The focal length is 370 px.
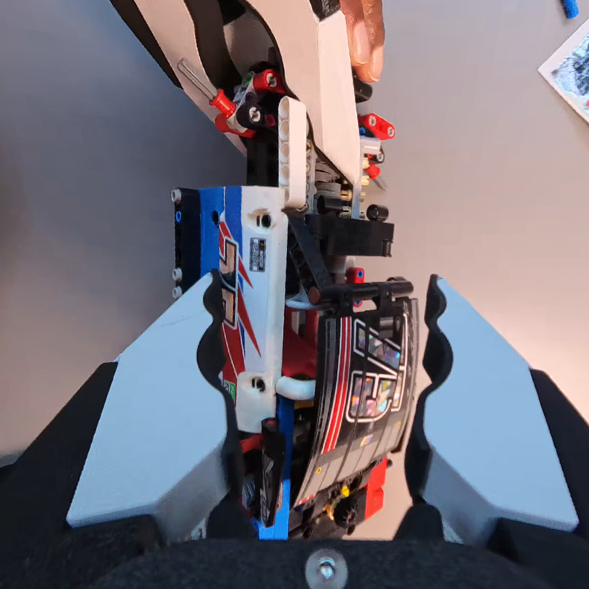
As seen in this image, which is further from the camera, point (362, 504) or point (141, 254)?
point (141, 254)

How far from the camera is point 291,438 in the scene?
149mm

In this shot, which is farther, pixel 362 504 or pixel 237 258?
pixel 362 504

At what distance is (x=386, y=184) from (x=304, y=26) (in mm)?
115

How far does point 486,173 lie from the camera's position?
0.722 feet

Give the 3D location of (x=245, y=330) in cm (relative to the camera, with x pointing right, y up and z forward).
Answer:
(-1.8, -1.5, 14.7)

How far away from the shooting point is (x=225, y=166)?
0.782 feet

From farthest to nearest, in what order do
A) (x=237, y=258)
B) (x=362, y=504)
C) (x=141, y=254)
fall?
1. (x=141, y=254)
2. (x=362, y=504)
3. (x=237, y=258)

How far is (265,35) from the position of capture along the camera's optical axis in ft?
0.622

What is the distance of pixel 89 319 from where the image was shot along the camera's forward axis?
26.3cm

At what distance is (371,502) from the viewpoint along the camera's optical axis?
0.196 metres

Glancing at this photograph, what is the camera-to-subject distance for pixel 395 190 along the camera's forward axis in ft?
0.747

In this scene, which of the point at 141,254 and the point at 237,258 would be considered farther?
the point at 141,254

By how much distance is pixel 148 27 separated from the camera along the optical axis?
162mm

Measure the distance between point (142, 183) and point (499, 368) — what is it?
0.760 feet

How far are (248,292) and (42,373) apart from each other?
0.208m

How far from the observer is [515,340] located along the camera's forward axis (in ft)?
0.756

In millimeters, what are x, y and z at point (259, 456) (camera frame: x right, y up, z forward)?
(-13, -65, 149)

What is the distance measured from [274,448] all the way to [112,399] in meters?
0.075

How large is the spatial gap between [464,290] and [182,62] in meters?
0.192

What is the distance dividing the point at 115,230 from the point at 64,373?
0.106 m

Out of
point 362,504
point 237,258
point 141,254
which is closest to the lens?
point 237,258

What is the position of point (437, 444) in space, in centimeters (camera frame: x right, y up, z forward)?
(2.7, -2.9, 6.8)
